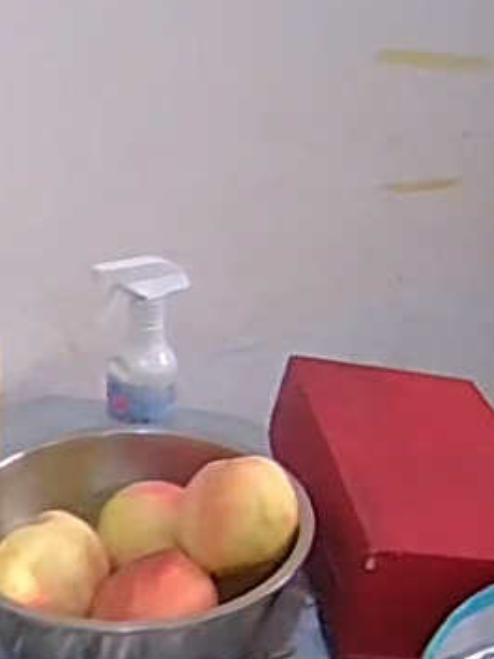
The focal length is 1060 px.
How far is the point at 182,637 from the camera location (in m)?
0.71

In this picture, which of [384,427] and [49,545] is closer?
[49,545]

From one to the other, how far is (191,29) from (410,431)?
0.69 m

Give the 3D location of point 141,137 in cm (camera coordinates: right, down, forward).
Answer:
(-12.9, -23.3, 128.9)

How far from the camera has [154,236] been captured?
1270 mm

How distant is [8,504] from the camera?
2.489ft

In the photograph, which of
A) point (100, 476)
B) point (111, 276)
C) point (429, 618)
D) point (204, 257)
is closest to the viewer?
point (429, 618)

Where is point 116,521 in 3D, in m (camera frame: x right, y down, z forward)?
(-0.089, 0.131, 0.782)

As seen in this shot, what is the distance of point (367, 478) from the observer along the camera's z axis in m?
0.81

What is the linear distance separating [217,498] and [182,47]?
2.446ft

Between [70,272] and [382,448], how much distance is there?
458 millimetres

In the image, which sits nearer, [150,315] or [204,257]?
[150,315]

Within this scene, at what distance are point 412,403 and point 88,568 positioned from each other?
28.8 cm

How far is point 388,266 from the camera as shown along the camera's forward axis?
1.43m

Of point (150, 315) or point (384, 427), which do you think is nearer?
point (384, 427)

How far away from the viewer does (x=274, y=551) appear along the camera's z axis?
2.384 feet

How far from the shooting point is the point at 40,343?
1.13m

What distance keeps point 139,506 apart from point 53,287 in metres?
0.42

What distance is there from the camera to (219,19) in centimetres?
131.4

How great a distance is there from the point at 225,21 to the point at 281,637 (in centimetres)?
80.5

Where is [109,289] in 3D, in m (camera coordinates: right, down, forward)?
(-0.114, -0.035, 0.906)

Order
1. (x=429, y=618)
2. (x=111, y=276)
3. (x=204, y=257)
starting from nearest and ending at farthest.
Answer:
(x=429, y=618), (x=111, y=276), (x=204, y=257)

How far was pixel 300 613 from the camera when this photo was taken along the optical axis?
0.80m
